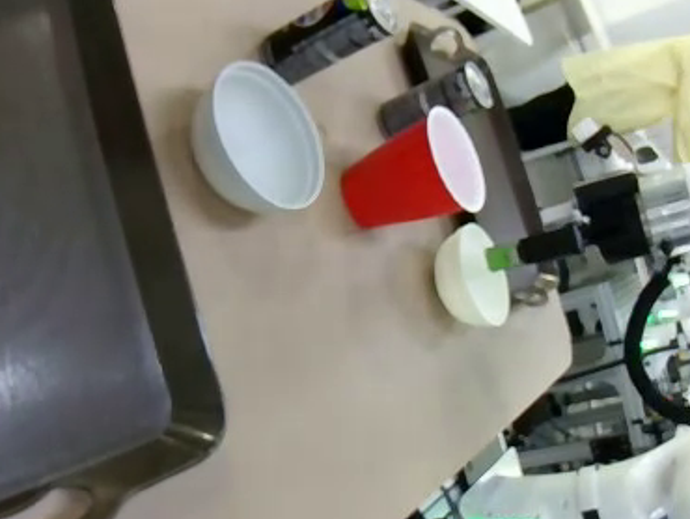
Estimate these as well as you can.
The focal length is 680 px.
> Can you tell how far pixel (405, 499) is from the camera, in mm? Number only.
538
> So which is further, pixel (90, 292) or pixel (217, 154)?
pixel (217, 154)
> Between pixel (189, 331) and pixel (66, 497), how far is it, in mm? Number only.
122
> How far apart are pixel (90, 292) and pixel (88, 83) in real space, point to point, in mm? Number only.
136
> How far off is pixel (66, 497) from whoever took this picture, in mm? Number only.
316
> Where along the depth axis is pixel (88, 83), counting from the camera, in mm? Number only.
397
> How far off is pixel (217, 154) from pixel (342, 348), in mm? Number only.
192
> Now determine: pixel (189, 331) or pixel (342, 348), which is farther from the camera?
pixel (342, 348)
